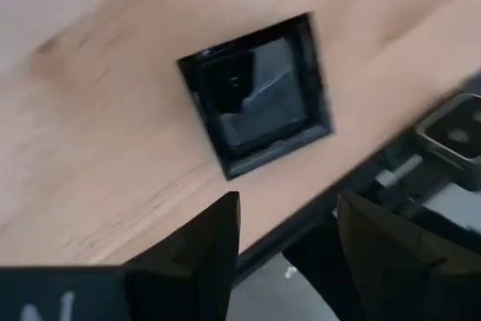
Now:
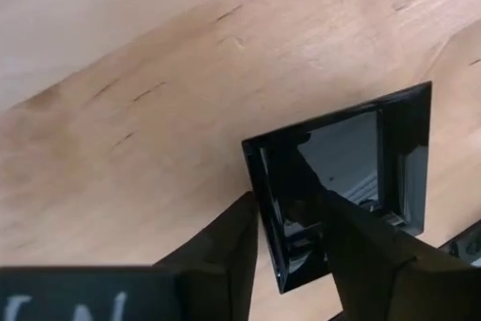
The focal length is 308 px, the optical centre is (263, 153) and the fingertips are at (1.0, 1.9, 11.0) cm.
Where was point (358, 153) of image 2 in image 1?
[278, 73]
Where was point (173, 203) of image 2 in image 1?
[144, 122]
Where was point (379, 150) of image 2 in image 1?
[294, 69]
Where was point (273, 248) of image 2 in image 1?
[219, 152]
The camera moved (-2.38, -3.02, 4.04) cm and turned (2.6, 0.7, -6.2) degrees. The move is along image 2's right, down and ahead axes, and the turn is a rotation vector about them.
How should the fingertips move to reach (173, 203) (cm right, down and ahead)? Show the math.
Match in image 1: (144, 122)
Lens distortion: small
With the camera's turn undone = (144, 122) rotated by (-2.6, -0.7, 6.2) degrees = (144, 123)
Parallax in y = 123 − 203 = -80 px
Pixels from centre = 123 − 153 = -30 px
Depth = (focal length × move down − pixels from centre × move ahead) / parallax = (308 × (-3.02) − (-30) × 4.04) / (-80) = (-930.16 − (-121.2)) / (-80) = -808.96 / (-80) = 10.1 cm
Right of the camera = (x − centre x) × depth / focal length = (173 − 263) × 10.1 / 308 = -3.0 cm
Down from the camera = (y − centre y) × depth / focal length = (203 − 153) × 10.1 / 308 = 1.6 cm
Offset = (right, down, depth) − fingertips = (-3.0, 1.6, 10.1) − (1.0, 1.9, 11.0) = (-4.0, -0.3, -0.9) cm
If I closed now, would that point be between the fingertips? maybe
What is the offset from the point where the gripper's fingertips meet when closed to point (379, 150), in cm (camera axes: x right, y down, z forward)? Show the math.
Match in image 1: (294, 69)
Lens distortion: small
With the camera's turn undone = (294, 69) rotated by (-2.6, -0.7, 6.2) degrees = (298, 87)
Parallax in x = 298 − 379 = -81 px
Pixels from centre = 298 − 263 = 35 px
Depth = (focal length × move right − pixels from centre × move ahead) / parallax = (308 × (-2.38) − 35 × 4.04) / (-81) = (-733.04 − 141.4) / (-81) = -874.44 / (-81) = 10.8 cm
Right of the camera = (x − centre x) × depth / focal length = (379 − 263) × 10.8 / 308 = 4.1 cm
Down from the camera = (y − centre y) × depth / focal length = (150 − 153) × 10.8 / 308 = -0.1 cm
Offset = (right, down, depth) − fingertips = (4.1, -0.1, 10.8) − (1.0, 1.9, 11.0) = (3.1, -2.0, -0.2) cm
If I closed now, would that point be between the fingertips? no
